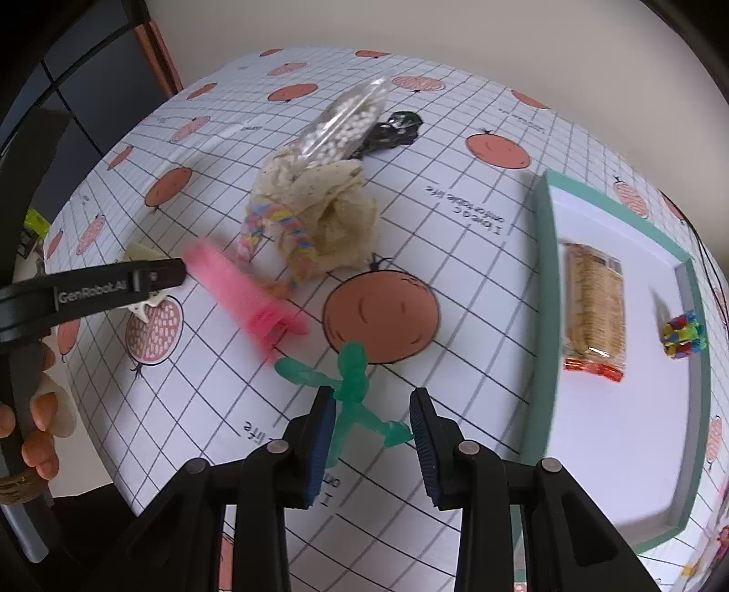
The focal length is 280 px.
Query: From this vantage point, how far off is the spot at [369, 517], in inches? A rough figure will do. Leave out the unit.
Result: 5
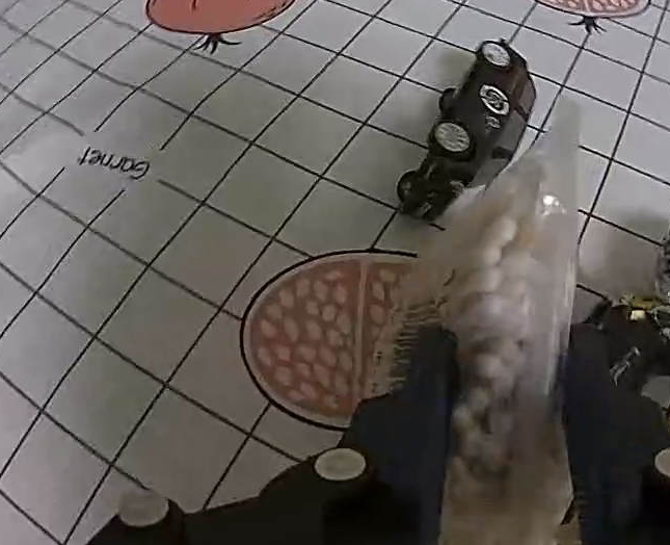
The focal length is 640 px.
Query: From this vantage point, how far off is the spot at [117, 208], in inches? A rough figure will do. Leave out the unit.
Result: 8
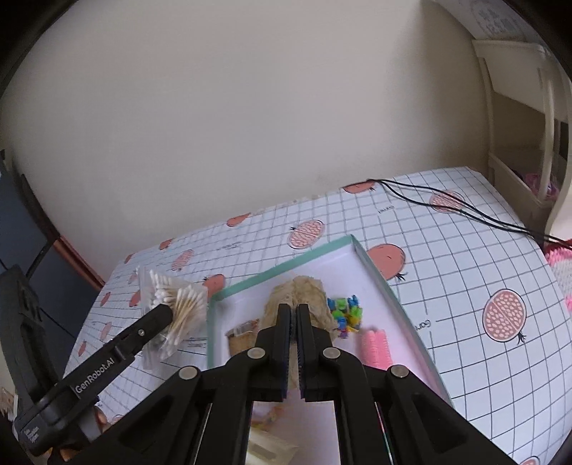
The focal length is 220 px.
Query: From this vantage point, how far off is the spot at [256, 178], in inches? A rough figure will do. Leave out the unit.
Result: 19
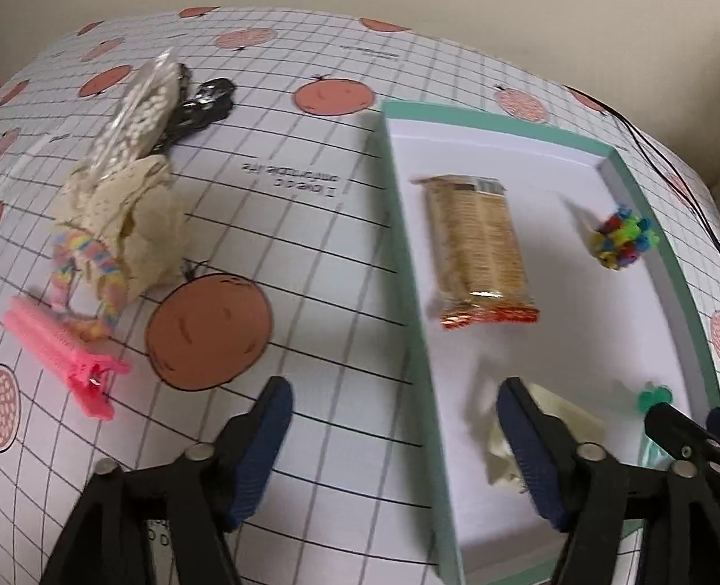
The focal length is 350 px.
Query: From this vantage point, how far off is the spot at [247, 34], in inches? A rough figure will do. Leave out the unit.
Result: 13
